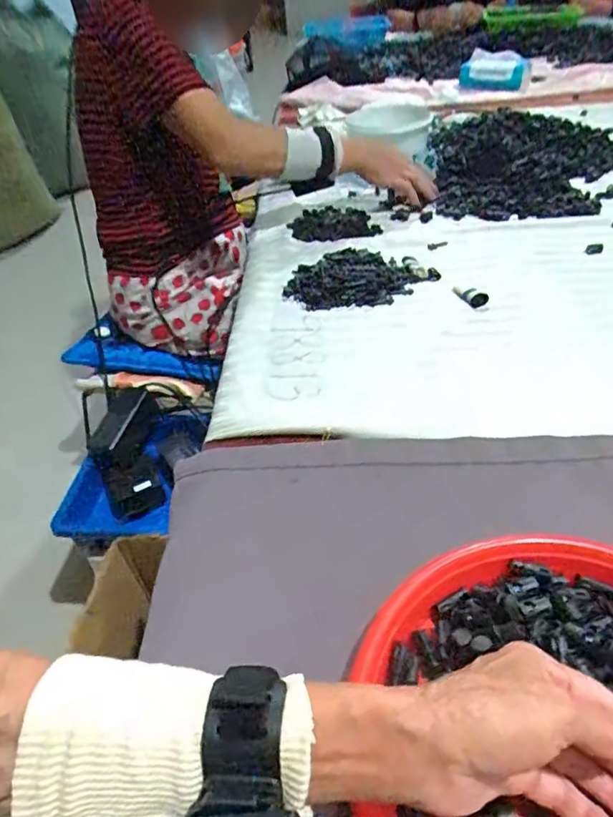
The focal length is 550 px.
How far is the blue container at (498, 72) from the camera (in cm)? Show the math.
Edges: (460, 68), (528, 73)
True size ≈ 16.8 cm
Size in pixels = √((528 − 460)² + (73 − 68)²) = 68 px
Distance from the camera = focal length × true size ÷ size in pixels = 550 × 16.8 ÷ 68 = 135.9 cm
